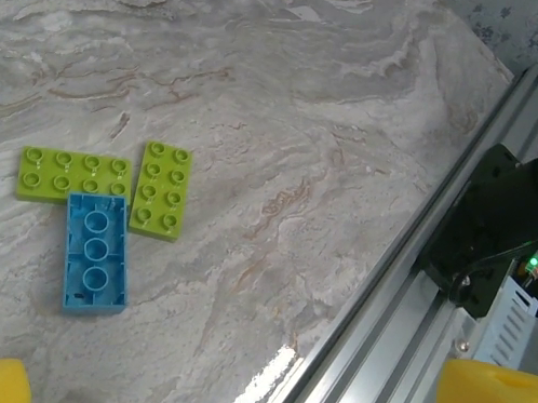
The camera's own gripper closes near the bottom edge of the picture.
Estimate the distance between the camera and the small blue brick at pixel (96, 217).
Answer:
236 millimeters.
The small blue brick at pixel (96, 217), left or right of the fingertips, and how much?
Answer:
Left 75 millimeters.
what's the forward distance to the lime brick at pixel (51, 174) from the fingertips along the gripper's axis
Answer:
164 millimeters.
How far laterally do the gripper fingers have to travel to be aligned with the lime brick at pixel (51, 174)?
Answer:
Left 104 millimeters.
